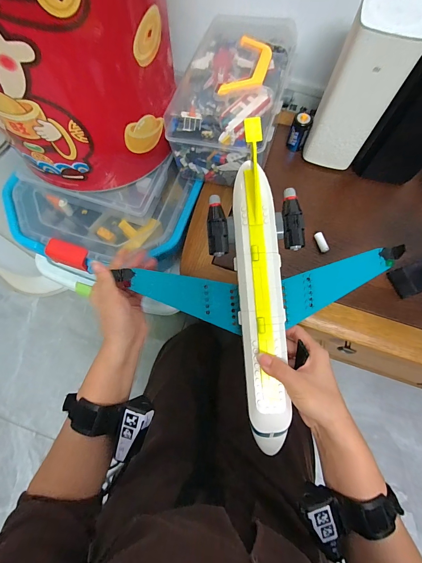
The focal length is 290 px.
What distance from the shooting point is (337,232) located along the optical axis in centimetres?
47.1

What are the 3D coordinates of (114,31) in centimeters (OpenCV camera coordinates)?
(-11.3, -29.2, 33.6)

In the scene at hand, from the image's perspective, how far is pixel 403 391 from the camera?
81.5 centimetres

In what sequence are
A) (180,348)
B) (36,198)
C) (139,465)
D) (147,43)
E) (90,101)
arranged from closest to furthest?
(147,43)
(90,101)
(139,465)
(36,198)
(180,348)

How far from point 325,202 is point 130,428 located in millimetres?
449

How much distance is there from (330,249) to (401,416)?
2.032ft

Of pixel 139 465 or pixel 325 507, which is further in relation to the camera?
pixel 139 465

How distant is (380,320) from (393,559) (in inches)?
10.39

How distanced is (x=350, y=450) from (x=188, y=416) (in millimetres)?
315

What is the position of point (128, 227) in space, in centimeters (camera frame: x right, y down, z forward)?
(-14.6, -9.5, 50.5)

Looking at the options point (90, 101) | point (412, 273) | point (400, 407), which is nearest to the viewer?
point (90, 101)

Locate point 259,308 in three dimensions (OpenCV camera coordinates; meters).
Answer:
(0.054, 0.029, 0.317)

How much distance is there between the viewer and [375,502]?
0.938ft

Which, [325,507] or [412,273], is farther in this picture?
[412,273]

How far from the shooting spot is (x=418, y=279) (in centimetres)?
42.7

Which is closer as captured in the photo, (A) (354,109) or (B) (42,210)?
(A) (354,109)

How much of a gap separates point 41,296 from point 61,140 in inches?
25.72

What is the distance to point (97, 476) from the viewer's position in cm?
33.1

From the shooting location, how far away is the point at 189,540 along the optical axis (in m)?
0.252

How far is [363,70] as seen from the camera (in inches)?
14.28

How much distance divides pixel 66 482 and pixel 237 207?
1.162 ft

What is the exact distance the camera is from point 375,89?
378 mm

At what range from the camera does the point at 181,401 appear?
0.565 meters
